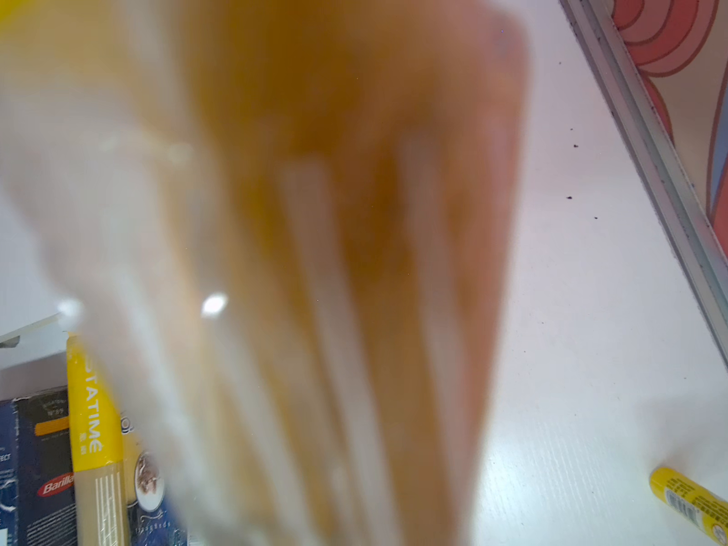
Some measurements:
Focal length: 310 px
Depth of the surface at column 625, row 52 from the viewer, in centimetres?
roughly 31.6 centimeters
If I'm looking through this camera, how far away is the surface at column 680, row 22, in centimetres?
roughly 28.1 centimeters
Give the 3D distance separating the surface at column 680, row 22 and the surface at column 650, row 491. (Unit: centimetres)
roughly 36.5 centimeters
Estimate the camera's range to the surface at column 10, row 389. (Unit: centimetres)
roughly 39.7 centimeters
